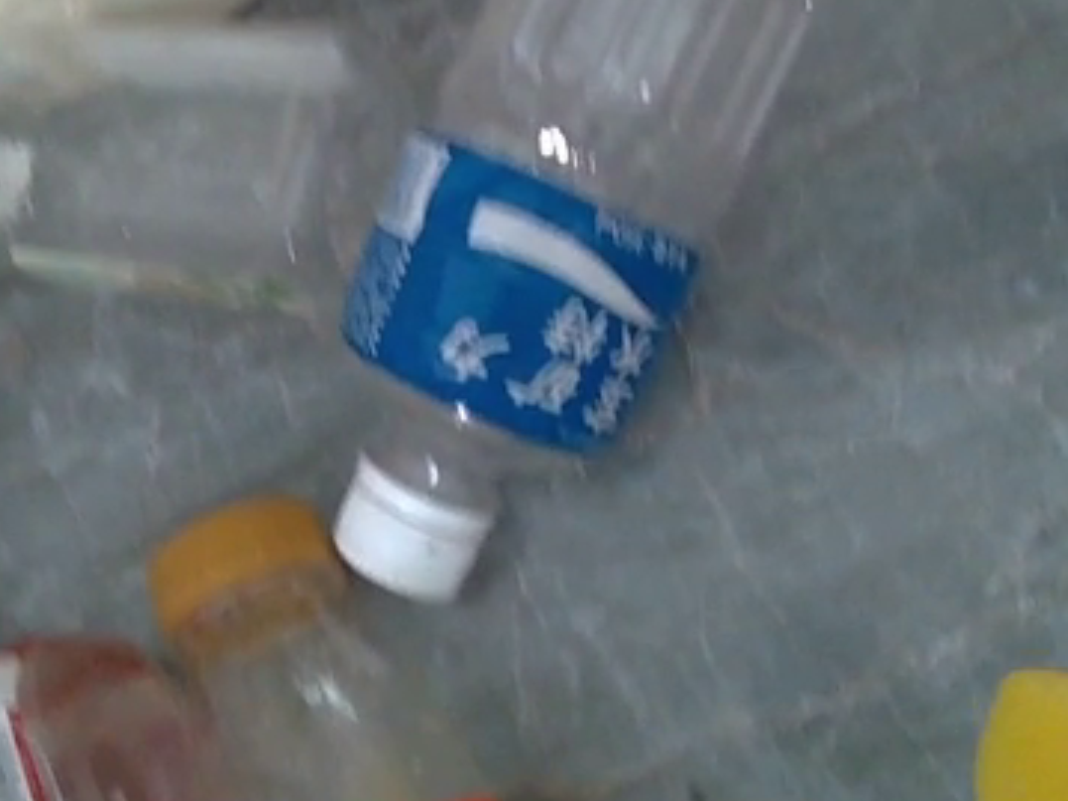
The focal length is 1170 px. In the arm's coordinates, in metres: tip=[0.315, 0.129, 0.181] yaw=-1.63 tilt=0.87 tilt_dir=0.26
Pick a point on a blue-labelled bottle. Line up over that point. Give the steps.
Blue-labelled bottle: pixel (525, 281)
Spot straight below the gripper: (678, 721)
Gap right in the image ≈ -0.014 m
Gap up in the image ≈ 0.077 m
Image right, in the arm's axes = (cos(yaw), sin(yaw)) = (cos(-1.63), sin(-1.63)) = (-0.059, -0.998)
Image up, in the arm's axes = (-sin(yaw), cos(yaw)) = (0.998, -0.059)
Move = gap right * image right + gap up * image up = -0.014 * (-0.059, -0.998) + 0.077 * (0.998, -0.059) = (0.078, 0.009) m
New position = tip + move = (0.315, 0.129) + (0.078, 0.009) = (0.393, 0.138) m
Distance to move = sqrt(0.078^2 + 0.009^2) = 0.079 m
Lined up before moving (within 0.02 m)? 0.079 >= 0.02, so no
